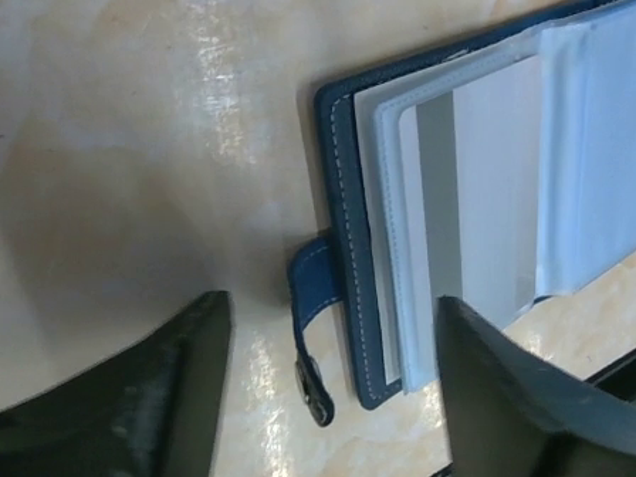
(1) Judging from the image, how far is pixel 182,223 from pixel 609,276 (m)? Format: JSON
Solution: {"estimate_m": 0.192}
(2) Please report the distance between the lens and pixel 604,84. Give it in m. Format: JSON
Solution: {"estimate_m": 0.188}
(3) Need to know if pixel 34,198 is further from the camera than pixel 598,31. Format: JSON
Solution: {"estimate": false}
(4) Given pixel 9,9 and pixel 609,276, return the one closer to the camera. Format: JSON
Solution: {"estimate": "pixel 9,9"}
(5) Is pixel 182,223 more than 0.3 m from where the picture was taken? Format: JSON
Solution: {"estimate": false}
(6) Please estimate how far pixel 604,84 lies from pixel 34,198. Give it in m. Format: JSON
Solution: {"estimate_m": 0.164}
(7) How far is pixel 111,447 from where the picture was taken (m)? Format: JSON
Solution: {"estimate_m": 0.073}
